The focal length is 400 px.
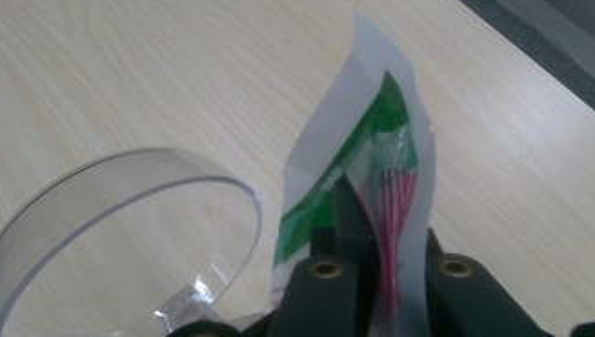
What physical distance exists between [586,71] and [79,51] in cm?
144.0

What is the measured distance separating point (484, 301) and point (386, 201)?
2.9cm

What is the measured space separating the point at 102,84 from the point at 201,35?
9.4 centimetres

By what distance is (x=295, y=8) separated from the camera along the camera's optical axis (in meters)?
0.394

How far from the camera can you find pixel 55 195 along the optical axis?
0.319ft

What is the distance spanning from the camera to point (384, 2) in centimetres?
41.1

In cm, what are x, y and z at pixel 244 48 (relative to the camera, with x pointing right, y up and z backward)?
(-4.6, 10.8, -36.2)

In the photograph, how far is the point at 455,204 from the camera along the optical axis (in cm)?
30.5

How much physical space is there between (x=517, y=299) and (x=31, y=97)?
15.53 inches

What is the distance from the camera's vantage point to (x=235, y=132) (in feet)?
1.048

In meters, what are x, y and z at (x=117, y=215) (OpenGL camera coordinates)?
(-0.122, -0.033, -0.279)

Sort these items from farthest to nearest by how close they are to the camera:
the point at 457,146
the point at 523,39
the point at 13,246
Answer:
the point at 523,39, the point at 457,146, the point at 13,246

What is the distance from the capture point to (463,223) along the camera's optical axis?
0.298 meters

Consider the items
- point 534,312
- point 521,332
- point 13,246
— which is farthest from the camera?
point 534,312

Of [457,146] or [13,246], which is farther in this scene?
[457,146]

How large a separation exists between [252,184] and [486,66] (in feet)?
0.863

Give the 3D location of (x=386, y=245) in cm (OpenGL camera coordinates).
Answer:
(1.8, -1.5, -7.8)

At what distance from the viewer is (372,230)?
0.083 metres

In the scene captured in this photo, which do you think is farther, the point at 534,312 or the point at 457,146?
the point at 457,146

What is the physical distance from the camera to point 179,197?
0.290 metres

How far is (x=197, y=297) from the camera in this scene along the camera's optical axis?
159 mm

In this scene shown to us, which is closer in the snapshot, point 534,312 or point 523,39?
point 534,312

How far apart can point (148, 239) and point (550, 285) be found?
292 millimetres
